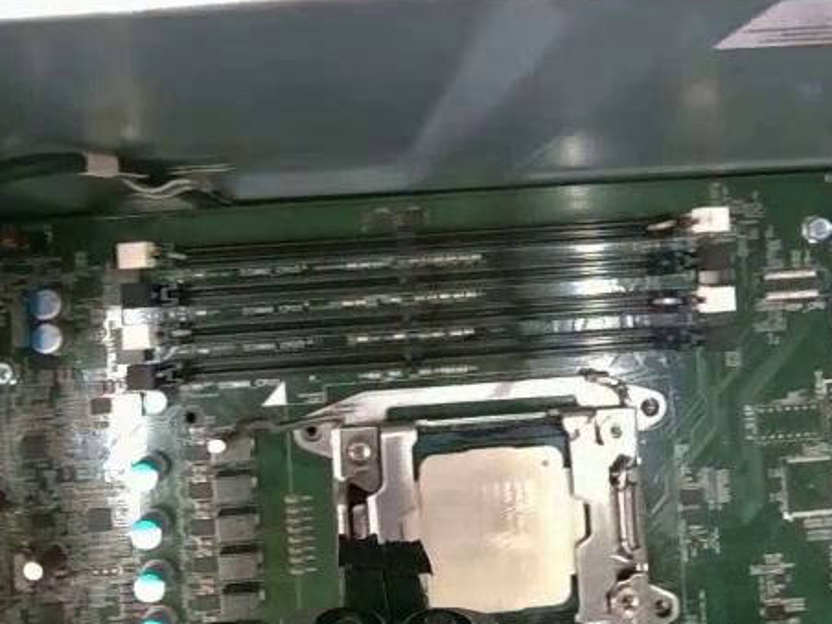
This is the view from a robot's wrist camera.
From where the picture was taken, the socket is about 8 in away.
From the viewpoint of this photo, the cpu is 8 in away.
